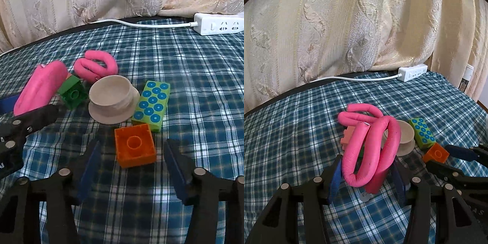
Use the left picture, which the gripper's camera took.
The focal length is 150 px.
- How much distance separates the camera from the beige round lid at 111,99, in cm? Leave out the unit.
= 16.3
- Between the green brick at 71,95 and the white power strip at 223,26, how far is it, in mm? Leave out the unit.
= 334
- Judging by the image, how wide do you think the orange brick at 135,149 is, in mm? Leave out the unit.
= 32
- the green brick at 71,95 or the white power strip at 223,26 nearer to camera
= green brick
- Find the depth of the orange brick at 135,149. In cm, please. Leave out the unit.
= 12.0
